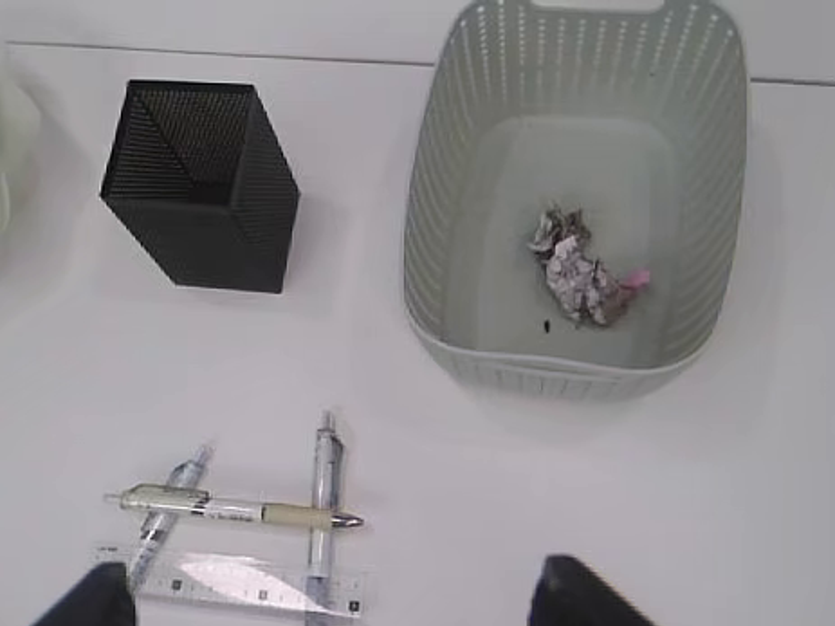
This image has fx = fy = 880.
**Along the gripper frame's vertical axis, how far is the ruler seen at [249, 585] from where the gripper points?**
223 millimeters down.

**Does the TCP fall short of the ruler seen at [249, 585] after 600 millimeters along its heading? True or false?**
False.

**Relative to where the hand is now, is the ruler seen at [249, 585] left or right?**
Left.

